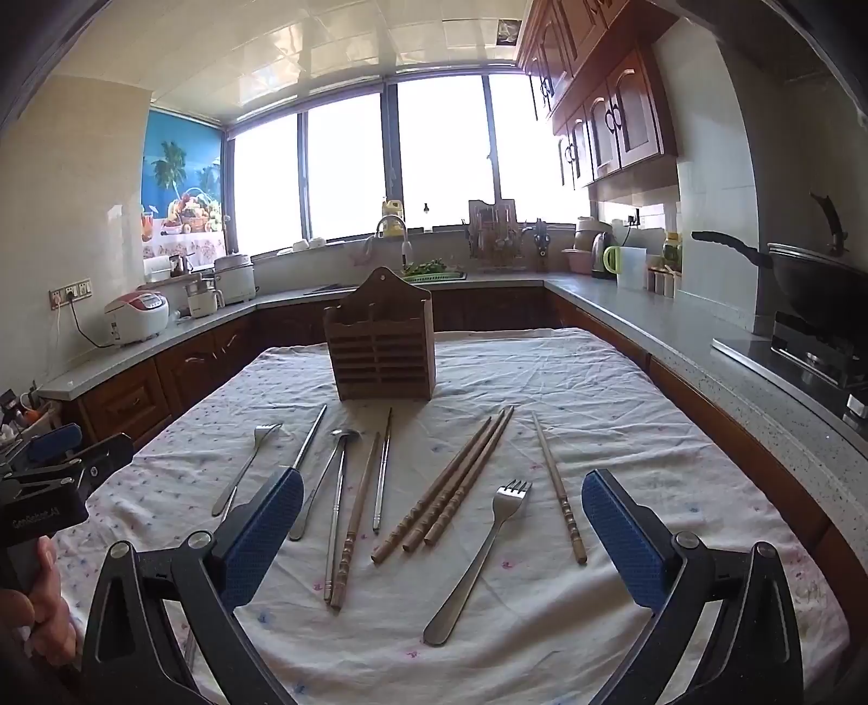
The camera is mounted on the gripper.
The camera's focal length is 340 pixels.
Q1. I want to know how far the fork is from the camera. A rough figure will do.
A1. 25 cm

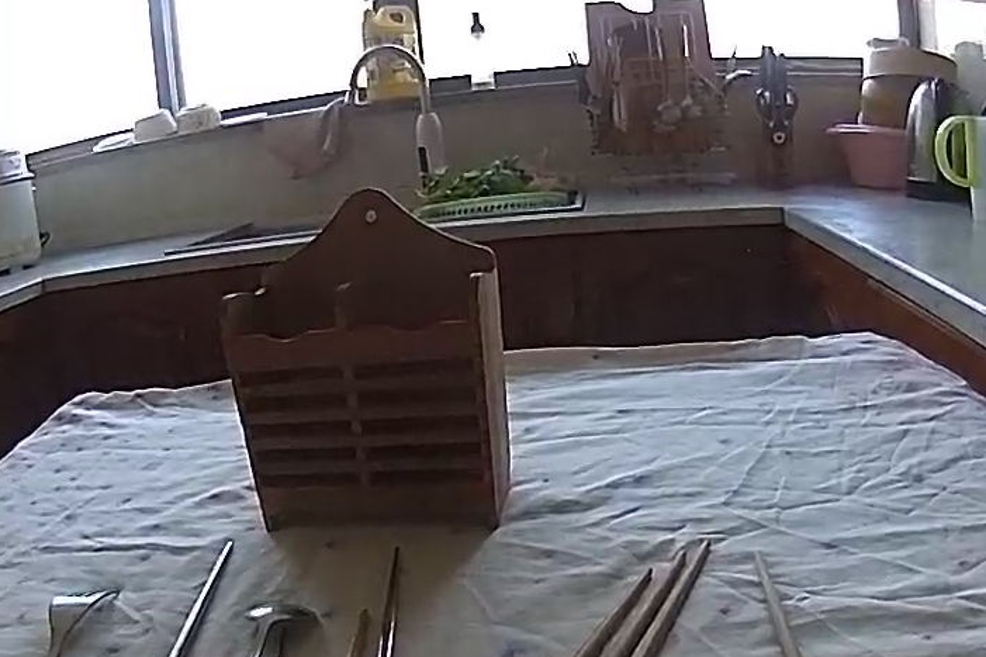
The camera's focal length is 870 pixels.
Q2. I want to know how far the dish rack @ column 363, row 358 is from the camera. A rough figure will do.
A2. 46 cm

